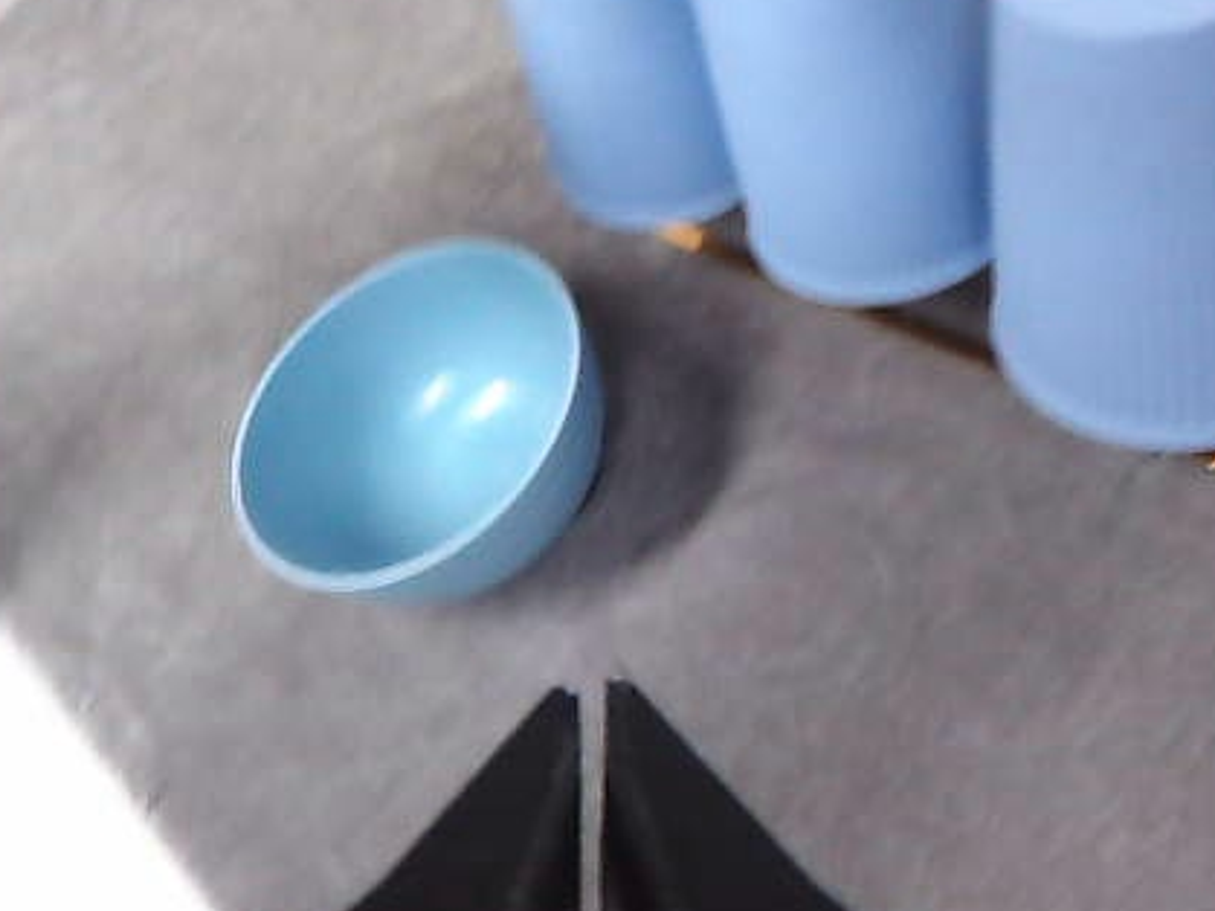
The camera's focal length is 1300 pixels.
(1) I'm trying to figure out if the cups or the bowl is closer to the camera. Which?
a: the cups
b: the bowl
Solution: a: the cups
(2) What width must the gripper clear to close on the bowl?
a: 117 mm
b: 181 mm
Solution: a: 117 mm
